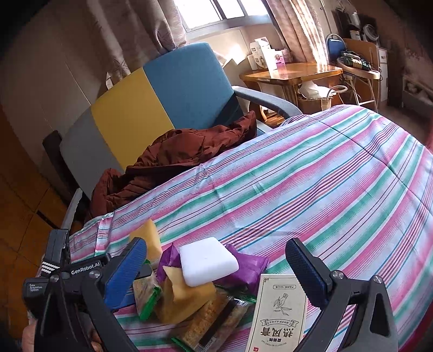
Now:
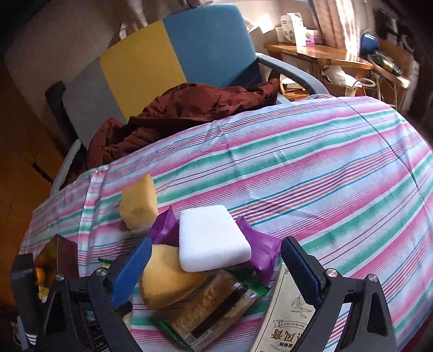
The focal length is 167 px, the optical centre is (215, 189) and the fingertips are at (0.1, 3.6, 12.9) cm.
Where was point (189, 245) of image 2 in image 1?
[190, 266]
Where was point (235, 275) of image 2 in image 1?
[229, 291]
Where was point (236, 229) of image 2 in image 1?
[225, 251]
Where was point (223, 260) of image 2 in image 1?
[217, 273]
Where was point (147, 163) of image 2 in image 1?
[147, 209]
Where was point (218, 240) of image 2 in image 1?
[212, 259]
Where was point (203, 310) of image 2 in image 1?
[206, 322]
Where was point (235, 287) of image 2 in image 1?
[229, 299]
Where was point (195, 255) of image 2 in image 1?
[195, 272]
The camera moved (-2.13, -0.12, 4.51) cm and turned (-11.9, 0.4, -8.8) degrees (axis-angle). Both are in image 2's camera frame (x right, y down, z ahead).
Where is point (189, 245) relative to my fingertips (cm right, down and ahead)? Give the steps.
Same point in image 1: (190, 266)
Lens distortion: too large to triangulate
Estimated depth: about 12.5 cm
Right of the camera: about -2.1 cm
Down from the camera: about 4.4 cm
From the fingertips = (right, down, depth) - fingertips = (-2.1, 4.4, 12.5) - (0.1, 3.6, 12.9) = (-2.2, 0.8, -0.4) cm
Would closing now pinch that exact spot? maybe
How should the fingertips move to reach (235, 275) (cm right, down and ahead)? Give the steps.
Same point in image 1: (229, 291)
Lens distortion: too large to triangulate
Estimated depth: about 15.3 cm
Right of the camera: about 2.0 cm
Down from the camera: about 8.7 cm
From the fingertips = (right, down, depth) - fingertips = (2.0, 8.7, 15.3) - (0.1, 3.6, 12.9) = (1.9, 5.1, 2.4) cm
Would closing now pinch that exact spot? no
